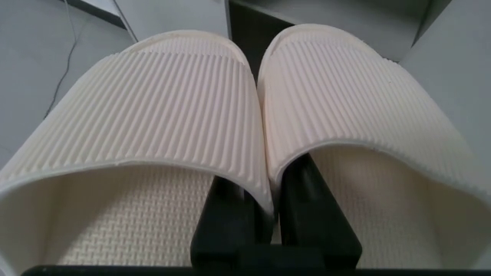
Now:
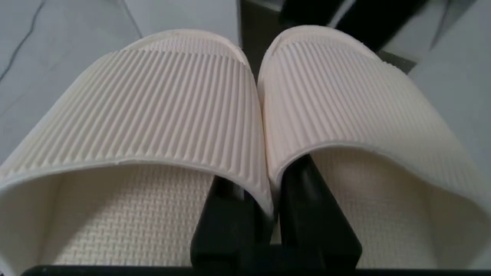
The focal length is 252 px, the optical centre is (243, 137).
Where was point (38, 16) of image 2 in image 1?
[70, 50]
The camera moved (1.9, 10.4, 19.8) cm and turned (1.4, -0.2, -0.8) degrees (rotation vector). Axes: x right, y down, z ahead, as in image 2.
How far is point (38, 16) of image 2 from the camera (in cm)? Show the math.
Match in image 1: (70, 50)
Lens distortion: small
Without the rotation = (70, 50) rotated by (-1.4, 0.2, 0.8) degrees = (74, 55)
Shift in y = 55 - 16 = 39 px
Pixels from centre = 55 - 137 = -82 px
Depth = (focal length × move down - pixels from centre × move ahead) / shift = (252 × 10.4 - (-82) × 19.8) / 39 = (2620.8 - (-1623.6)) / 39 = 4244.4 / 39 = 108.8 cm
